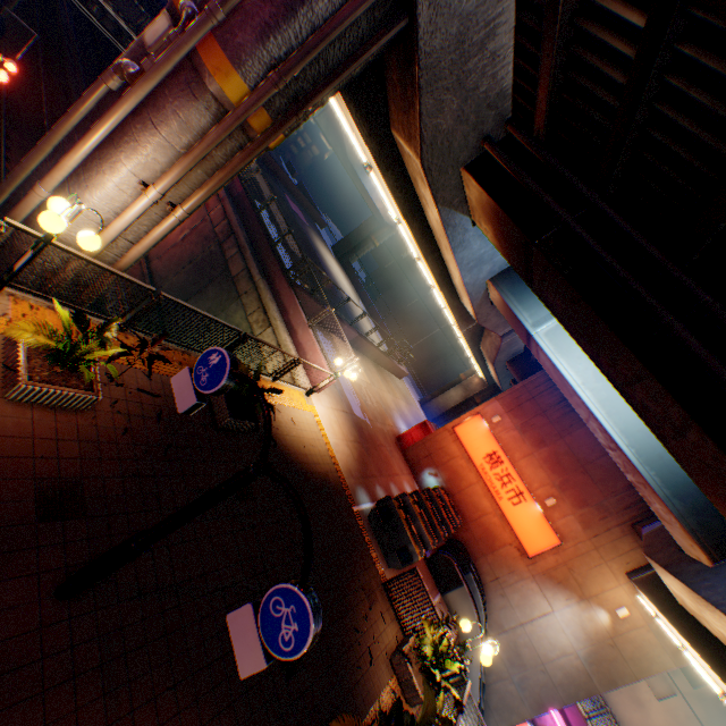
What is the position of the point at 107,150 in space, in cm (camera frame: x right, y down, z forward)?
(-424, -353, 602)

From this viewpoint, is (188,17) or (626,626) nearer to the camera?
(188,17)

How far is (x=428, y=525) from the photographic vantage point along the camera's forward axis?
43.2ft

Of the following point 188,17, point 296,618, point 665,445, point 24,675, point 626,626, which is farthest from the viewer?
point 626,626

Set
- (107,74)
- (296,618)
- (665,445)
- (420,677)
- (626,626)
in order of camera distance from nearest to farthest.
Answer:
1. (296,618)
2. (107,74)
3. (665,445)
4. (420,677)
5. (626,626)

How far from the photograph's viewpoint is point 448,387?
33906 mm

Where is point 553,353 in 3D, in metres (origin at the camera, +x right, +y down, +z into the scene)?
(5.93, -0.30, 11.32)

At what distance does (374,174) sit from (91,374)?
27.1 ft

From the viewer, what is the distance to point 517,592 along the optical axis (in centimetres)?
1645

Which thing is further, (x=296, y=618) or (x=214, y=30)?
(x=214, y=30)

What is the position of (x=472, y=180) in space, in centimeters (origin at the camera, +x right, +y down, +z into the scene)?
(239, -397, 792)

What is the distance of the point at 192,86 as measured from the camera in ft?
18.0

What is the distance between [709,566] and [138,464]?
12723mm

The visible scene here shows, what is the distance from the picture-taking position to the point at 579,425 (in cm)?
1712

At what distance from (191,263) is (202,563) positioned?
16.7 m

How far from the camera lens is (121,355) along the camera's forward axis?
5316mm

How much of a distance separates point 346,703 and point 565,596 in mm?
13093

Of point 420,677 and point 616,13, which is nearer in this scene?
point 616,13

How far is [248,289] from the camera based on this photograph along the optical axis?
1670 centimetres

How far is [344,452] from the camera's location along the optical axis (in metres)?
13.5

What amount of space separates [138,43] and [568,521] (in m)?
21.0

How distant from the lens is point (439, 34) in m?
5.56

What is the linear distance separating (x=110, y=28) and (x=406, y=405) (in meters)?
31.5
